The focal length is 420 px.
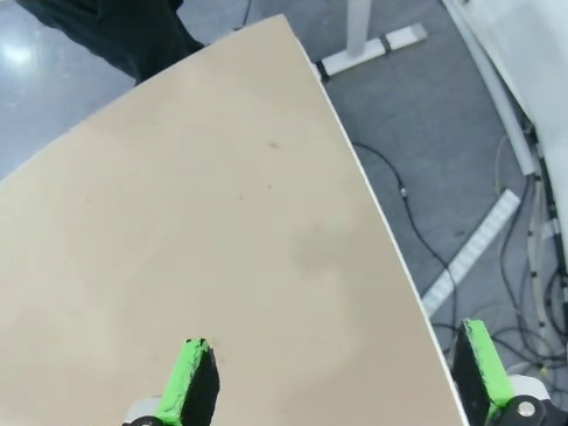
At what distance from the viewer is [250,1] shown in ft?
4.720

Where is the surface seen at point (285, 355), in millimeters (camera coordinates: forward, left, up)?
(401, -1, -140)

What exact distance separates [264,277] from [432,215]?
3.411 ft

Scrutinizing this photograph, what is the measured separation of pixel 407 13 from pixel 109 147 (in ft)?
4.263

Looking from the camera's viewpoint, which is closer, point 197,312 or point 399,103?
point 197,312

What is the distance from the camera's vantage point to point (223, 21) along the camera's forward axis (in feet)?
4.733

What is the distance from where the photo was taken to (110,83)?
1.479 m

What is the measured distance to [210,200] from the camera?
16.66 inches

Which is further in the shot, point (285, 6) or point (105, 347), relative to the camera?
point (285, 6)

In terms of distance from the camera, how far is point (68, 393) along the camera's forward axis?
0.428m

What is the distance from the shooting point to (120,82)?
1473mm

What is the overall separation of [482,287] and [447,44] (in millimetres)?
853

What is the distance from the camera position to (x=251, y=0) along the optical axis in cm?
143.9

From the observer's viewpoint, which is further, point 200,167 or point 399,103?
point 399,103

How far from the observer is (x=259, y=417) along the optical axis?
39.8 centimetres

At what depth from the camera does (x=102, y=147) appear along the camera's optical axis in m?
0.441

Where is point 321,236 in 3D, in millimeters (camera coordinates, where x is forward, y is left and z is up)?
(409, -36, -22)

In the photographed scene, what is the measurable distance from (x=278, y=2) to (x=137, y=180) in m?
1.242

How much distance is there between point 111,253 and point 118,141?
0.401 ft

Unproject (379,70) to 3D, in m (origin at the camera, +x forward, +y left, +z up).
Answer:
(1.367, -0.321, 0.488)

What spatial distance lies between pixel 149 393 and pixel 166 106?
0.310 meters
